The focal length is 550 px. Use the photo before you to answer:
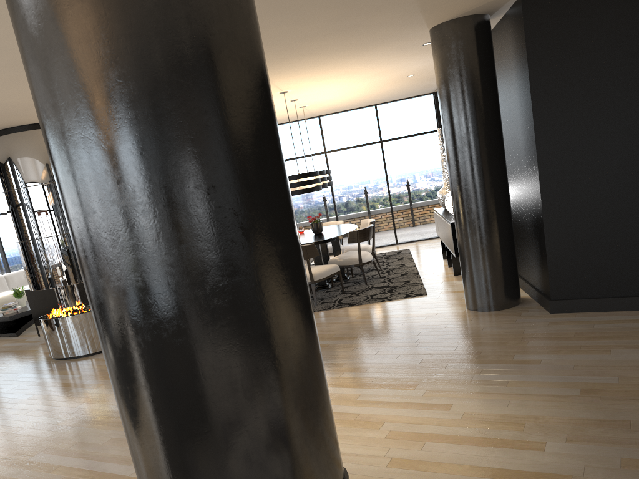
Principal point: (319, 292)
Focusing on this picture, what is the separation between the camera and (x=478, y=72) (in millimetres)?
4987

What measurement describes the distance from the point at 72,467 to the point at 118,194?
8.36 feet

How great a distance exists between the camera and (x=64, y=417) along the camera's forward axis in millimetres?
4715

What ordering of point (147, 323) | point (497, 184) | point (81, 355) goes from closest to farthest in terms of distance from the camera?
1. point (147, 323)
2. point (497, 184)
3. point (81, 355)

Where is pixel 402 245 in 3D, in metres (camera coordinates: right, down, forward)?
(1.64, -0.92, 10.84)

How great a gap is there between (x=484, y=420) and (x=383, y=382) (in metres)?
1.00

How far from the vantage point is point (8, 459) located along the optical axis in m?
4.05

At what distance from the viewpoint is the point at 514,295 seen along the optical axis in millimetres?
5457

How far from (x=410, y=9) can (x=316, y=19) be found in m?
0.80

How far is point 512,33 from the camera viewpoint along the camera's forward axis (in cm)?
494

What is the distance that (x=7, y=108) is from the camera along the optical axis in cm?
515

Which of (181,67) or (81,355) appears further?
(81,355)

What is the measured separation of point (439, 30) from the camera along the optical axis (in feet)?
16.5

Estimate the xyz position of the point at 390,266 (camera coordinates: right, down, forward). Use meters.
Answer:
(1.14, -0.42, 8.78)

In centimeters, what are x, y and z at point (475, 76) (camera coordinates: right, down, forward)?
(142, -196, 499)

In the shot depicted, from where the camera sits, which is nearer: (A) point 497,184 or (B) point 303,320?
(B) point 303,320

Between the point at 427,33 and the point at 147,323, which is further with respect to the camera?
the point at 427,33

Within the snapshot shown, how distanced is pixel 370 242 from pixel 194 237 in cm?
929

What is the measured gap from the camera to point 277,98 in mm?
7609

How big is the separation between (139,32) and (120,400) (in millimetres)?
1353

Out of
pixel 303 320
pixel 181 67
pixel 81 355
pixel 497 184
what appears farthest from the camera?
pixel 81 355

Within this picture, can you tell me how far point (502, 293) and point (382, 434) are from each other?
261 centimetres

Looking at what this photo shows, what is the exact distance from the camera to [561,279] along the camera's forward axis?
4951mm
